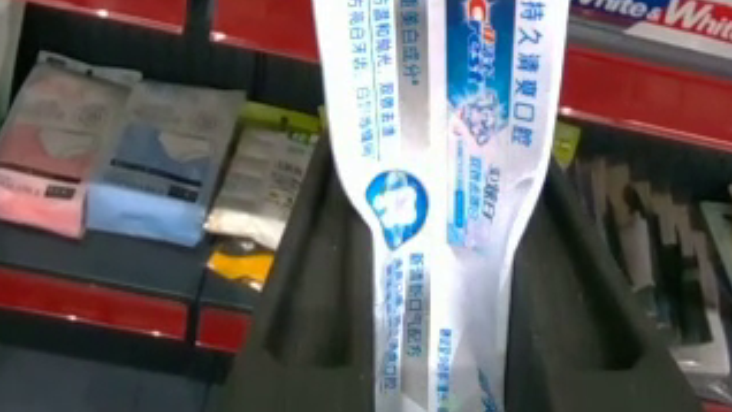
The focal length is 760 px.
The point at (592, 169) lies at roughly 875 mm from the camera.
With the point at (146, 321) set to zero depth, the point at (14, 385) sits at 297 mm.
From the lens, the point at (12, 40) is about 768 mm away.
The depth of the point at (123, 132) is 797 mm.
The point at (730, 390) lies at roughly 782 mm from the camera.
From where the picture was taken, the point at (252, 159) is about 820 mm away.
